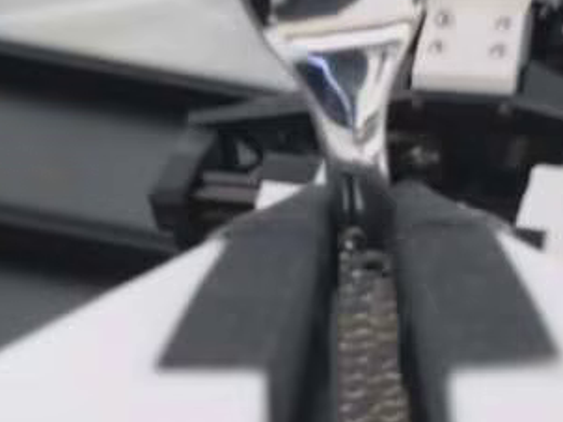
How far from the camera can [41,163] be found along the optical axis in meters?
0.713

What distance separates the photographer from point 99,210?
0.681 meters

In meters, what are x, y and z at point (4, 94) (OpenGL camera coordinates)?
(-0.175, 0.074, -0.768)

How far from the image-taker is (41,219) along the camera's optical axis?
64.9 centimetres

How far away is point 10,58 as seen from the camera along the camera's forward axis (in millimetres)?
780

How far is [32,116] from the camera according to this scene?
751 millimetres

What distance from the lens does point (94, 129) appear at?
744mm

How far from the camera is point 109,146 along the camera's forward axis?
73.0 centimetres

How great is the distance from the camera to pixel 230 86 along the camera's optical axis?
2.514 feet

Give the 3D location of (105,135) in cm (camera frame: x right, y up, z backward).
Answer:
(-10.8, 4.7, -74.0)

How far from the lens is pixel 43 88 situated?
2.543 ft
